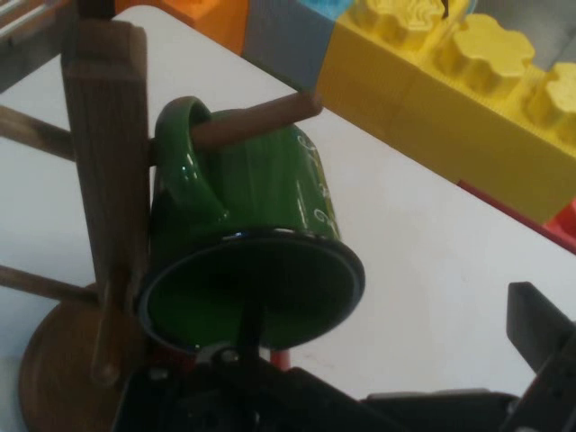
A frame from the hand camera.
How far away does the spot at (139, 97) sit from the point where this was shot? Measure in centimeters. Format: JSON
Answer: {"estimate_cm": 15.4}
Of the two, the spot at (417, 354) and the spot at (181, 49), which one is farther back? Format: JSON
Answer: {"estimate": "spot at (181, 49)"}
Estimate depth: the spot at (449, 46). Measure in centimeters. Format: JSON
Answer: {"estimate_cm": 81.9}
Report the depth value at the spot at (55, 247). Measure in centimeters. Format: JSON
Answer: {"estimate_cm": 45.4}
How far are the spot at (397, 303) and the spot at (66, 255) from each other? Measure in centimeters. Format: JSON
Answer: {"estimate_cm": 28.6}
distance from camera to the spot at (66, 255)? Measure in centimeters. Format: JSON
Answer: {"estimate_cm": 45.2}
